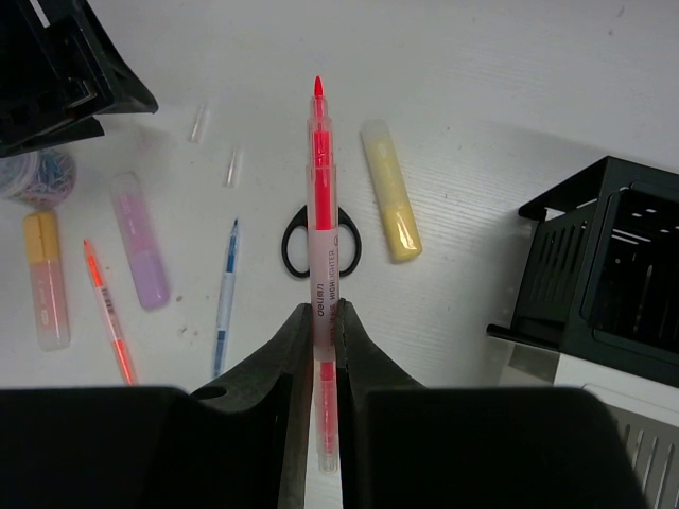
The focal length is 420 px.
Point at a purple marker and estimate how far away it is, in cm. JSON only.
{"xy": [125, 190], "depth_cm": 35.6}
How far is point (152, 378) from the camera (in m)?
0.348
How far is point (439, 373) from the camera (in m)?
0.337
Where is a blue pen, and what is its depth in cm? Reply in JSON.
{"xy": [229, 273], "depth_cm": 35.0}
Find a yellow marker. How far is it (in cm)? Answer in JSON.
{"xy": [399, 223], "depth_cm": 33.5}
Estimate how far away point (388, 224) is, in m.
0.338
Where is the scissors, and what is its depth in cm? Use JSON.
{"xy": [345, 223], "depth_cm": 34.7}
